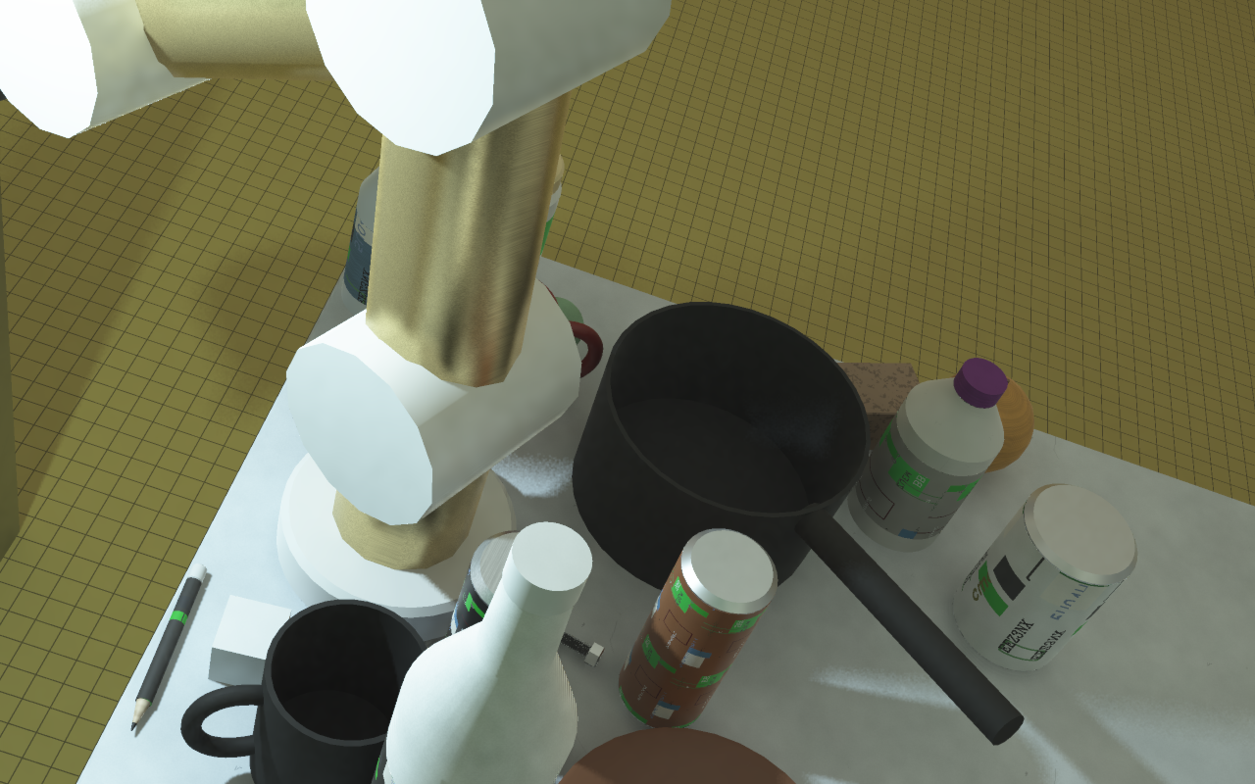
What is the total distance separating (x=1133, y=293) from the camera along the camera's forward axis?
2.27m

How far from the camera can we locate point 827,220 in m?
2.18

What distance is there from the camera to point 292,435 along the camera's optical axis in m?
0.92

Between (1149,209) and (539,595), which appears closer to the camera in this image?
(539,595)

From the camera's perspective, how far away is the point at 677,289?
6.563 ft

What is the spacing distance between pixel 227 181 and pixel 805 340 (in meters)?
1.16

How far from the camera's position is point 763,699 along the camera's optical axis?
0.88m

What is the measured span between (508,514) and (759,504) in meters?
0.19

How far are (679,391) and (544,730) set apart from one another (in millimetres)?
449

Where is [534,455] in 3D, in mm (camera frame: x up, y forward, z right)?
(-41, 959, -60)

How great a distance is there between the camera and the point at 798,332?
3.149 ft

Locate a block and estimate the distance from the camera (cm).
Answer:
[244,640], 78.0 cm

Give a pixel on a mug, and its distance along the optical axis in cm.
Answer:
(324, 690), 80.6 cm

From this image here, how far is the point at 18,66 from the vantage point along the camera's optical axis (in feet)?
2.24

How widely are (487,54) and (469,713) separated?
254 millimetres

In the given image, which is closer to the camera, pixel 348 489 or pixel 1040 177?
pixel 348 489

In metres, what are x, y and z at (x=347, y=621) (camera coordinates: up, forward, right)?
(-0.117, 0.757, -0.143)

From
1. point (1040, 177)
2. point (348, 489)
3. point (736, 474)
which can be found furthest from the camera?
point (1040, 177)

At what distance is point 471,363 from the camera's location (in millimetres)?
714
